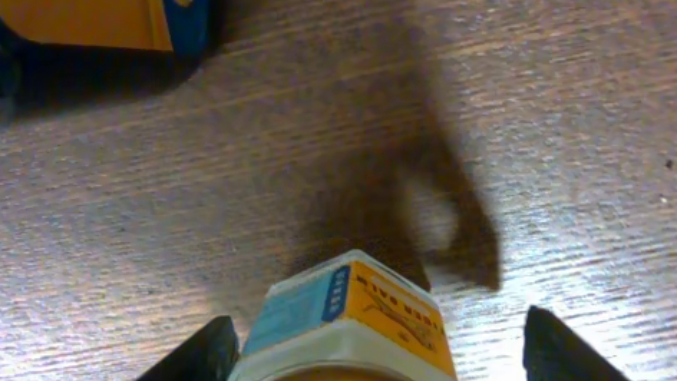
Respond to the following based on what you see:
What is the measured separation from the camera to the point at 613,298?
0.107 meters

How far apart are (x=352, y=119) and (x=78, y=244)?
0.072 metres

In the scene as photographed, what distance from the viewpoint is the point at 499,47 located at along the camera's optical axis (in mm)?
94

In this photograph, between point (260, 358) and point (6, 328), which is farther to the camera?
point (6, 328)

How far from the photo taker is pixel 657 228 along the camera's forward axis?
10.1 centimetres

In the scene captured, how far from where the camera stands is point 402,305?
0.304ft

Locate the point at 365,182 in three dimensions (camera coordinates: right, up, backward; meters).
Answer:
(0.006, 0.002, -0.104)

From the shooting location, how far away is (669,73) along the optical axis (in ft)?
0.302

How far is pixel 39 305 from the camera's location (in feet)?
0.390

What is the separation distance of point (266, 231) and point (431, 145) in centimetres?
4.2

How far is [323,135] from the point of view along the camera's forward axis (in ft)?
0.333

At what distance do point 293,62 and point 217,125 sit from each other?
0.022m

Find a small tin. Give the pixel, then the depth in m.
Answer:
(353, 337), 0.074 m

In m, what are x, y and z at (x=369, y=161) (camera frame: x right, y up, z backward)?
(0.007, 0.007, -0.102)

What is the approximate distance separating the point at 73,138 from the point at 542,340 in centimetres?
10.6

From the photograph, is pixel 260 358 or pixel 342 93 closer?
pixel 260 358

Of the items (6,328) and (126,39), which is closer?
(126,39)

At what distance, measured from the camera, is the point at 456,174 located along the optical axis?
10.1 centimetres
